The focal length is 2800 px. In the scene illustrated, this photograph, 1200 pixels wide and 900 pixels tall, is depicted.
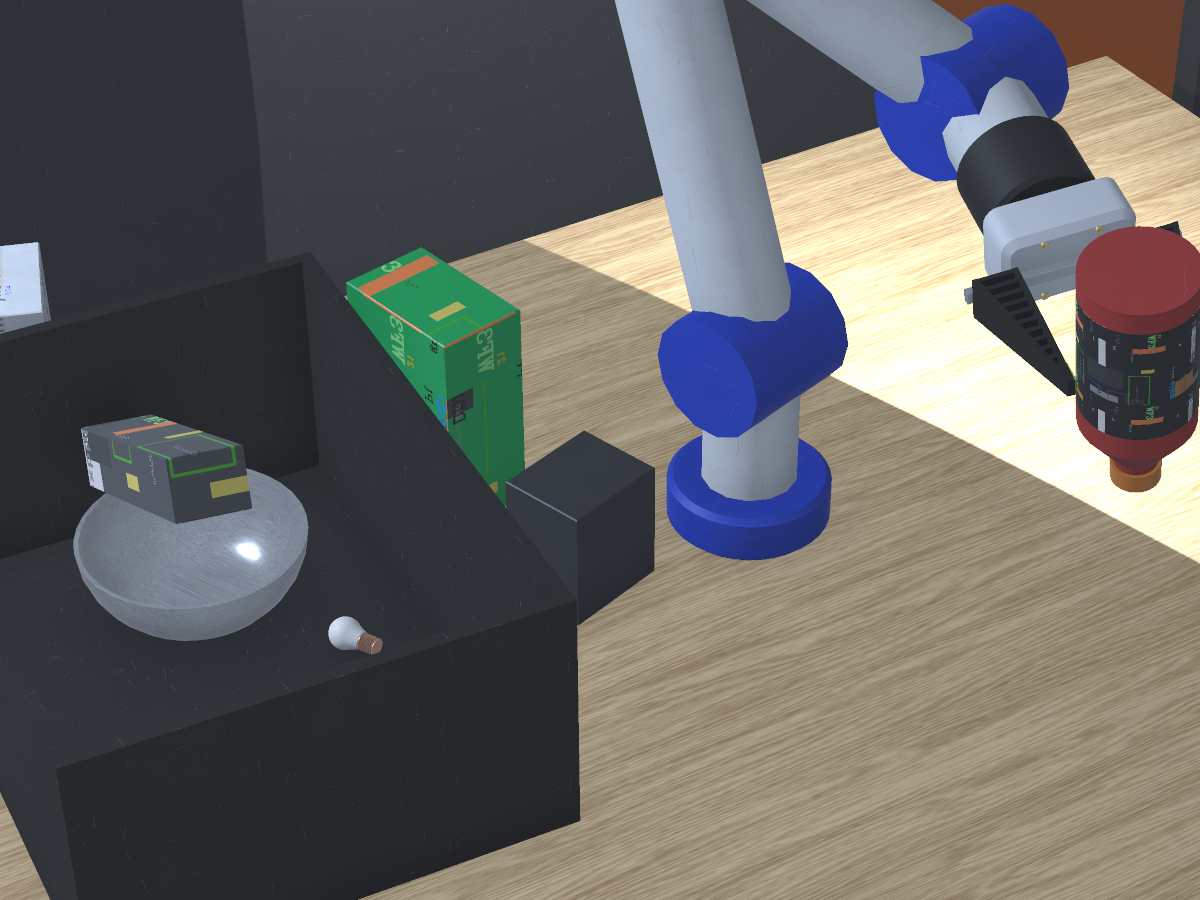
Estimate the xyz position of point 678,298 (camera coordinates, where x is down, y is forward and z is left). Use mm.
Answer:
(-114, 2097, -59)

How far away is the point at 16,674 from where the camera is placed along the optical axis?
150.6cm

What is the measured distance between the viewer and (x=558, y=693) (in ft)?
5.21

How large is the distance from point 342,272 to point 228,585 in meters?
0.66

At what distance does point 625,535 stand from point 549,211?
0.77m

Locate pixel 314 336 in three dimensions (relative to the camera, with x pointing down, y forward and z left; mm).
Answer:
(-75, 1852, 189)

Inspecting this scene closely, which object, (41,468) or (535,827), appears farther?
(41,468)

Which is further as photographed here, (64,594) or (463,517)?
(64,594)

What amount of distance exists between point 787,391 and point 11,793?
21.33 inches

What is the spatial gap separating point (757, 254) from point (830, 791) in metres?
0.34

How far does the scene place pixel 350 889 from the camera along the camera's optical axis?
1.60 meters

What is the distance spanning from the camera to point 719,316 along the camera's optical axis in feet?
5.79

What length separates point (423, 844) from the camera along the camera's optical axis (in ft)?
5.26

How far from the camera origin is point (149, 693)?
174.3 centimetres

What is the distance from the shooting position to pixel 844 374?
2.02 metres

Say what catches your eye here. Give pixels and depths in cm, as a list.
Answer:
- bulb (353, 636): 176.0 cm

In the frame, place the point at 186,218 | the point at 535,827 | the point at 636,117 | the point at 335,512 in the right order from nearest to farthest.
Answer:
the point at 535,827 → the point at 335,512 → the point at 186,218 → the point at 636,117

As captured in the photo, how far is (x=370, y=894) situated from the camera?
160.7 cm
